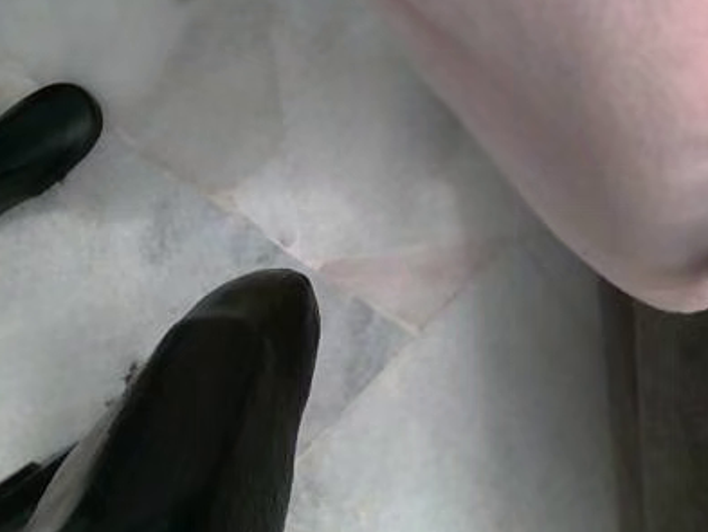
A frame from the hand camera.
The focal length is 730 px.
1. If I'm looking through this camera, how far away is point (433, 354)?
Somewhere near 64.4 cm.
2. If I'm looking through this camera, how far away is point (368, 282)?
Somewhere near 63.9 cm.
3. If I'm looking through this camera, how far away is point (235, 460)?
Somewhere near 6.4 cm.
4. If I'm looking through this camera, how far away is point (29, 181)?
Somewhere near 62.7 cm.
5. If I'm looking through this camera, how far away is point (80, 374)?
Somewhere near 65.8 cm.
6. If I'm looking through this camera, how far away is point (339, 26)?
Somewhere near 60.9 cm.
